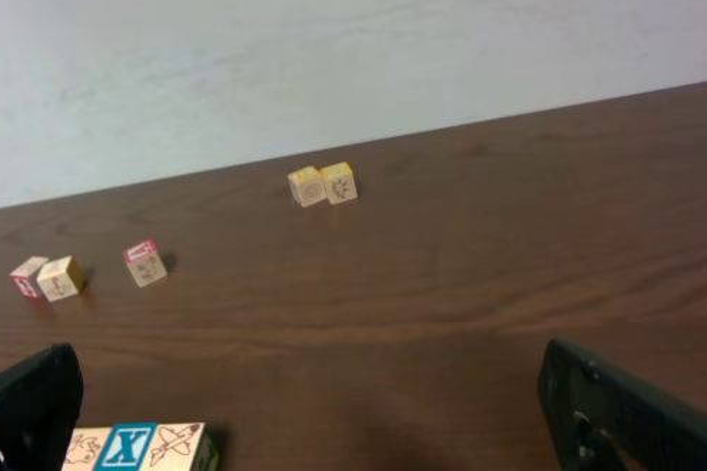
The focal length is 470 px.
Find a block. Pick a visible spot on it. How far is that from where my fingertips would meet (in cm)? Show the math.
Where the fingertips would meet: pixel (299, 382), depth: about 9.5 cm
Block: pixel (338, 176), depth: about 47.5 cm
Forward = object depth - fingertip depth = 47.5 - 9.5 = 38.0 cm
Right of the fingertips: about 3.9 cm
Down from the fingertips: about -7.0 cm
Distance = sqrt(forward^2 + right^2 + down^2) = sqrt(38.0^2 + 3.9^2 + (-7.0)^2) = 38.8 cm
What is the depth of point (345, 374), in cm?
30.2
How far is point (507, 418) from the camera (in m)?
0.251
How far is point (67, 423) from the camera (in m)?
0.093
